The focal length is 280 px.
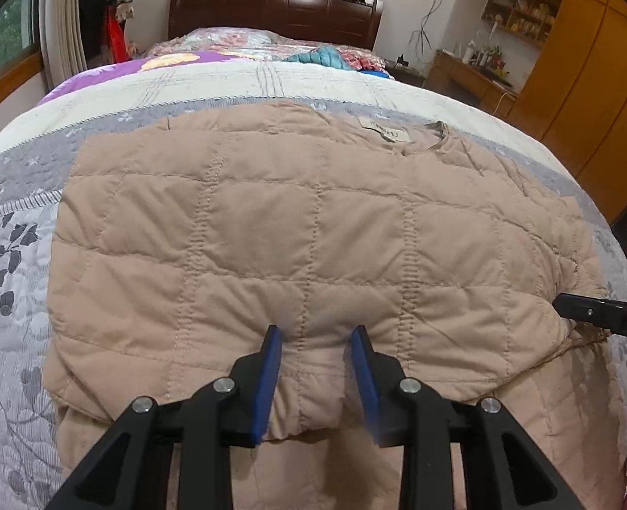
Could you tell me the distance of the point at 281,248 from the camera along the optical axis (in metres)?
0.14

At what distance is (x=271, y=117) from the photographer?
0.21 meters

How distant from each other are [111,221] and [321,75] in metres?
0.42

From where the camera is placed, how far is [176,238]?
0.455 feet

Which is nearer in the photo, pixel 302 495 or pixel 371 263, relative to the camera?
pixel 302 495

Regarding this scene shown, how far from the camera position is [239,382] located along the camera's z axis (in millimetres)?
77

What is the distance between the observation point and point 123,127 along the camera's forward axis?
0.804 ft

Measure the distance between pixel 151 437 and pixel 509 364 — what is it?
0.621 ft

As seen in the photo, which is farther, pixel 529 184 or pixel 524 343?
pixel 529 184

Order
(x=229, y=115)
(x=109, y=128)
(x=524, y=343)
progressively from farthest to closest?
(x=109, y=128), (x=229, y=115), (x=524, y=343)

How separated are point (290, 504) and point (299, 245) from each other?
0.421ft

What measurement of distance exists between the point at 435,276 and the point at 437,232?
3.3 centimetres

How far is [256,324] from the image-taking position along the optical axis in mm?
124

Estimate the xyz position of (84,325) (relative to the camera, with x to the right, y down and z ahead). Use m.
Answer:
(-0.120, 0.035, 0.102)

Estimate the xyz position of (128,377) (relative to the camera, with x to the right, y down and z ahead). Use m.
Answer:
(-0.088, 0.056, 0.097)

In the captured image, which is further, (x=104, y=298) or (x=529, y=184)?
(x=529, y=184)

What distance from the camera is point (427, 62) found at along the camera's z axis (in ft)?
7.01

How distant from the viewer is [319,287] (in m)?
0.14

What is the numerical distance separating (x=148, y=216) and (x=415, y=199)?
0.17 m

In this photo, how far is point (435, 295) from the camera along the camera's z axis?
0.15 m

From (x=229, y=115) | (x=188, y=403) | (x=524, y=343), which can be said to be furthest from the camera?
(x=229, y=115)

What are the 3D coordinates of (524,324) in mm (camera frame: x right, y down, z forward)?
(150, 47, 147)

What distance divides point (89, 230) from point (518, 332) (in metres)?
0.29
